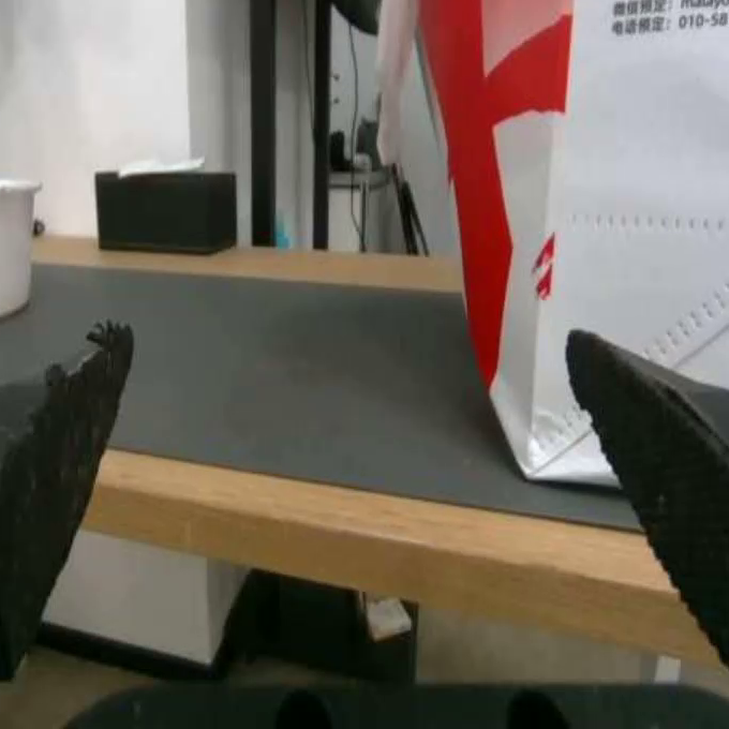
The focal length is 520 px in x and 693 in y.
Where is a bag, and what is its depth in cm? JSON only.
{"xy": [630, 103], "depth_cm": 23.2}
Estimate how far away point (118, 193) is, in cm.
83.7
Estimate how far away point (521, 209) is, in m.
0.257
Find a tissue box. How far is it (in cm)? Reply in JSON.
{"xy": [169, 210], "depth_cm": 82.7}
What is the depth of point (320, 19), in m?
1.448
